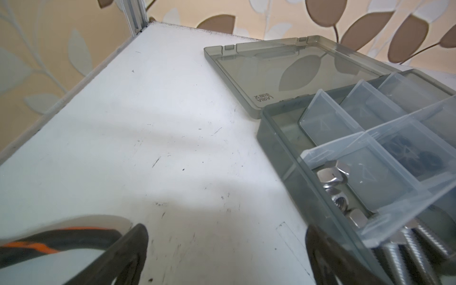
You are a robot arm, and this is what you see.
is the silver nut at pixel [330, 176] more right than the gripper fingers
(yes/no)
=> Yes.
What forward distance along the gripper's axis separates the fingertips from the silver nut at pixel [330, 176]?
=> 0.054 m.
